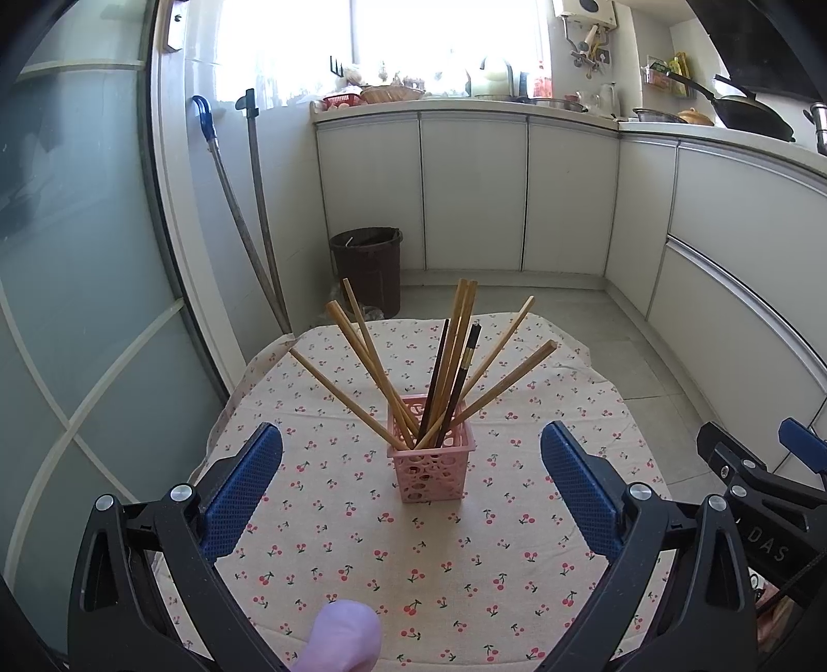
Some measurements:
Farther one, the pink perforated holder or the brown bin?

brown bin

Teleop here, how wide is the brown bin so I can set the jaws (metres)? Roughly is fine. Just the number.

0.22

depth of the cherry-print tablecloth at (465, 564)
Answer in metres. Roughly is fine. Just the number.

0.25

